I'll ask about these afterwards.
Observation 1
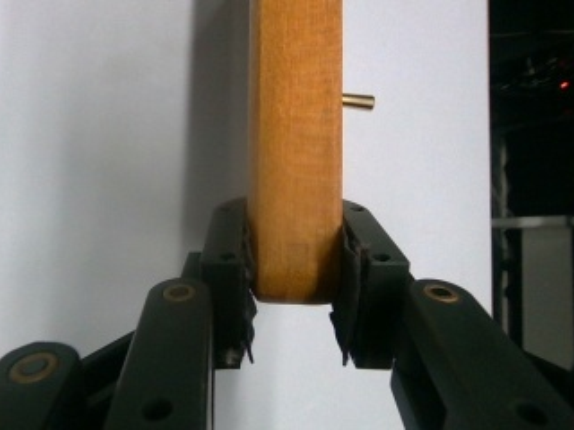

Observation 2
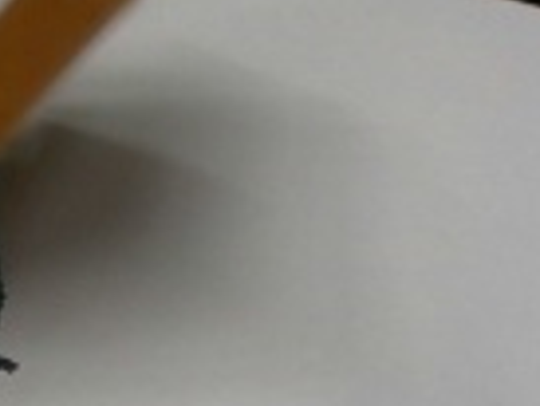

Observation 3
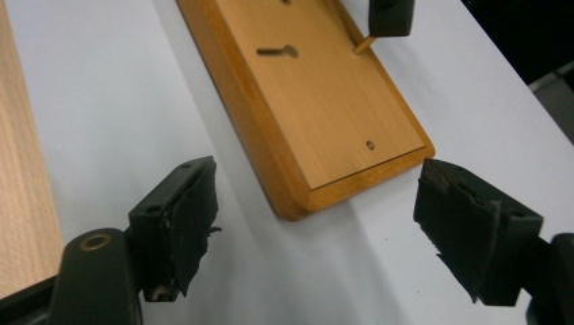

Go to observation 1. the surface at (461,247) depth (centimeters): 36.6
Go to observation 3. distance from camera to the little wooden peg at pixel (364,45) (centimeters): 19.2
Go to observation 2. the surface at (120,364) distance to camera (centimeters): 25.1
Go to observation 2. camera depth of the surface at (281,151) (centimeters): 35.2
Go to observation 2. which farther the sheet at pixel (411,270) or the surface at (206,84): surface at (206,84)
